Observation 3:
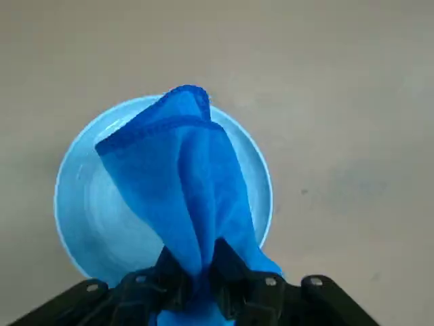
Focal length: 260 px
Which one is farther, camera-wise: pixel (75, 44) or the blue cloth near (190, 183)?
pixel (75, 44)
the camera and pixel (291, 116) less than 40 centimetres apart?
yes
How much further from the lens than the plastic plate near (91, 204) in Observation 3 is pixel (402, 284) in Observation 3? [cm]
roughly 5.4 centimetres
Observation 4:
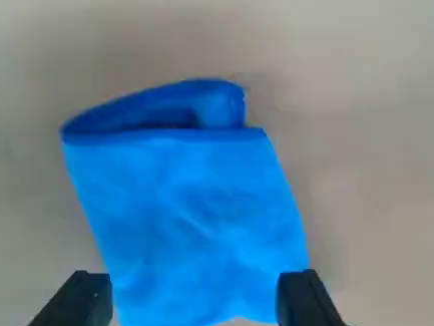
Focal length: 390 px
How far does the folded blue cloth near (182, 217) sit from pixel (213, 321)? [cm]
roughly 8.2 centimetres
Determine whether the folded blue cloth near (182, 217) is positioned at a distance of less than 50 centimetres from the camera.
yes
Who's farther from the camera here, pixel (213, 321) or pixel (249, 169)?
pixel (213, 321)
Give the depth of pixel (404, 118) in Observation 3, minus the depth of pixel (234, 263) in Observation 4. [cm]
5.8 centimetres
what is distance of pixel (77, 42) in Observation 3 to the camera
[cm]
roughly 24.4 centimetres
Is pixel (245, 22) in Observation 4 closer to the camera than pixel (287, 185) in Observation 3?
yes
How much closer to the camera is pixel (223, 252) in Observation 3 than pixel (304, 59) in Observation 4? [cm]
8.7 centimetres
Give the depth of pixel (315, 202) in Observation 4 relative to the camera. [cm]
roughly 25.2 centimetres
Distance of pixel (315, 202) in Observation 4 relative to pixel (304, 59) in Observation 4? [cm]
roughly 9.2 centimetres
